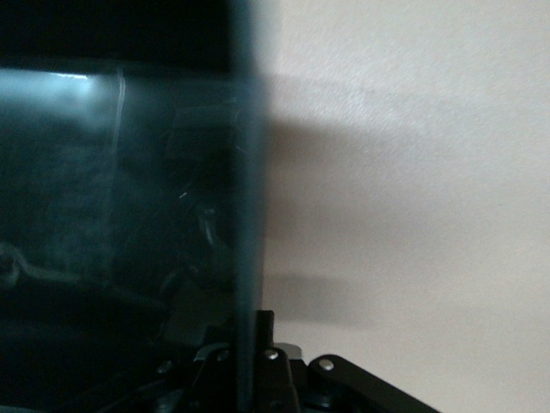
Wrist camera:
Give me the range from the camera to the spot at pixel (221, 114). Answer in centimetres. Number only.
16.3

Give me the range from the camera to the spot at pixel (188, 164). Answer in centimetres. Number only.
17.1

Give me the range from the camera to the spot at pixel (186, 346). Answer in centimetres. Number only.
19.6

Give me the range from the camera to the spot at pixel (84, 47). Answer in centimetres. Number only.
15.9

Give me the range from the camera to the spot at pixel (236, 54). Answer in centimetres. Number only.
15.6

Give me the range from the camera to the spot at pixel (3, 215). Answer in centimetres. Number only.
18.7

